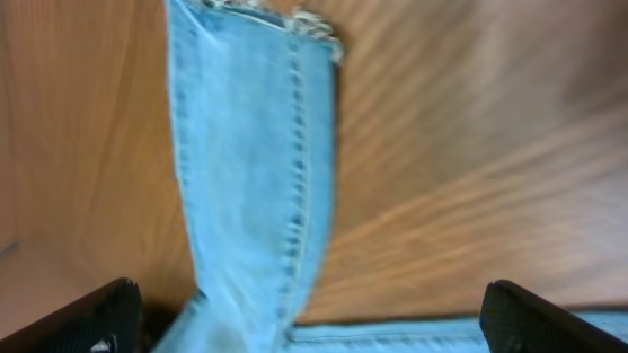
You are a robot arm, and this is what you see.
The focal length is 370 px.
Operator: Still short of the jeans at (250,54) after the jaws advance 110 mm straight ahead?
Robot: Yes.
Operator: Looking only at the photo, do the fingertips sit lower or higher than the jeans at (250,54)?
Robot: Lower.
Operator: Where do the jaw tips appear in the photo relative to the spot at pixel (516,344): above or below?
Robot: Above.
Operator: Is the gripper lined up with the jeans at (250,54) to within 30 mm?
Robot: No.
